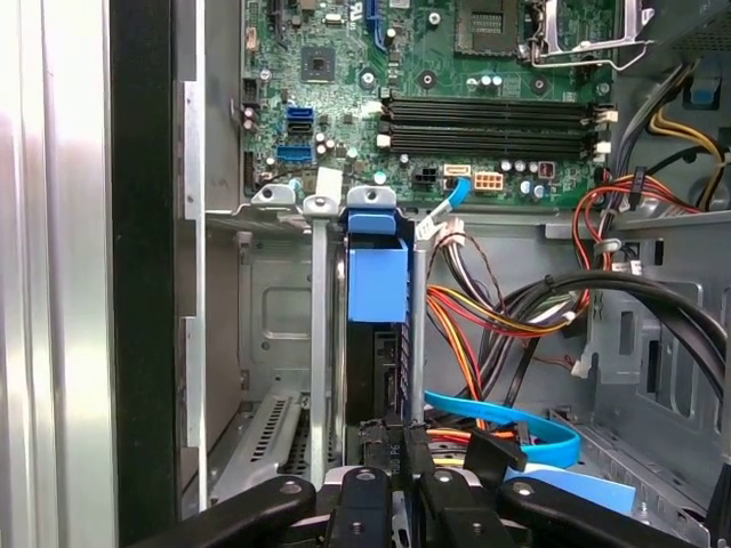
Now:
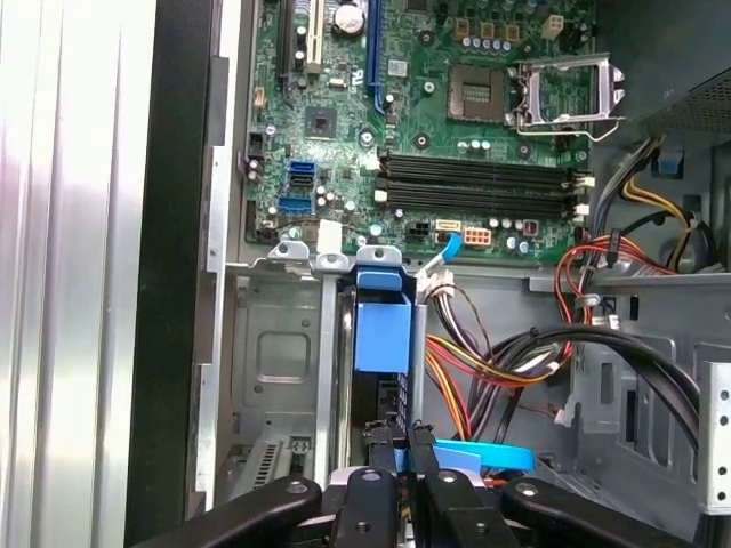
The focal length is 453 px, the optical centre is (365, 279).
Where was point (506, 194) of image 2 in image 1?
[520, 134]
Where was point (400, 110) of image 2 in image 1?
[403, 46]
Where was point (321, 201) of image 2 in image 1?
[321, 149]
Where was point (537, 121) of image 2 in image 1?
[554, 51]
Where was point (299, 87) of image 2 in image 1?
[293, 25]
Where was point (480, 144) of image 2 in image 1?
[491, 80]
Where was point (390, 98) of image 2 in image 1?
[391, 33]
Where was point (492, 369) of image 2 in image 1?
[505, 320]
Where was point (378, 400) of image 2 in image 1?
[375, 351]
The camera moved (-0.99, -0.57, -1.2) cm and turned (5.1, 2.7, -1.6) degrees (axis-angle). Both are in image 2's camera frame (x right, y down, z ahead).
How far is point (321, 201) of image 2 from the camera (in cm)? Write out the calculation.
Same point in image 1: (321, 149)
Lens distortion: small
Corrected for the turn = (321, 149) rotated by (-5.1, -2.7, 1.6) degrees = (304, 190)
Parallax in x = 304 − 321 = -17 px
Pixels from centre = 304 − 365 = -61 px
Depth = (focal length × move right − pixels from centre × move ahead) ÷ parallax = (453 × (-0.99) − (-61) × (-1.2)) ÷ (-17) = (-448.47 − 73.2) ÷ (-17) = -521.67 ÷ (-17) = 30.7 cm
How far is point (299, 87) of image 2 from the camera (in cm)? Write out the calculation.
Same point in image 1: (293, 25)
Lens distortion: small
Corrected for the turn = (293, 25) rotated by (-5.1, -2.7, 1.6) degrees = (281, 72)
Parallax in x = 281 − 299 = -18 px
Pixels from centre = 281 − 365 = -84 px
Depth = (focal length × move right − pixels from centre × move ahead) ÷ parallax = (453 × (-0.99) − (-84) × (-1.2)) ÷ (-18) = (-448.47 − 100.8) ÷ (-18) = -549.27 ÷ (-18) = 30.5 cm
